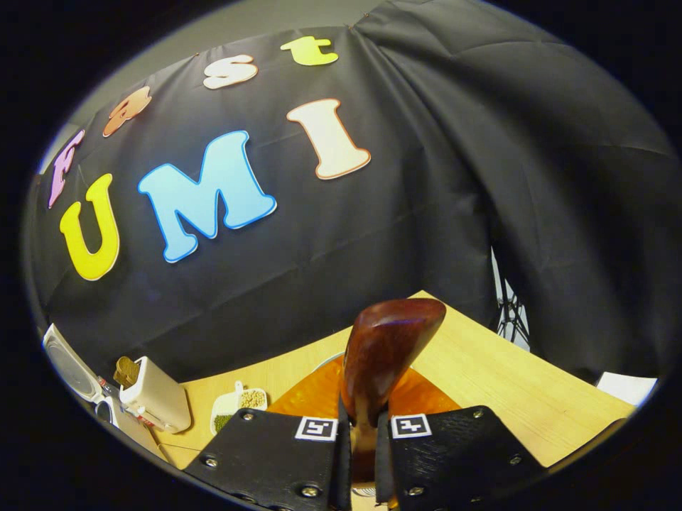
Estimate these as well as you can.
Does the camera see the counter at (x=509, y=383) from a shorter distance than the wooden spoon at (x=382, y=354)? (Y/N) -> N.
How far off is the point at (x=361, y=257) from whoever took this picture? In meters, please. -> 0.617
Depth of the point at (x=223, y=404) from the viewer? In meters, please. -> 0.343
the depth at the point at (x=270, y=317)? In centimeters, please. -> 59.1
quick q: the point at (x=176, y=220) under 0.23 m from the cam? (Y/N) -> N.
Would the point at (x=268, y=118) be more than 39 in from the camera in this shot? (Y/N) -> N.
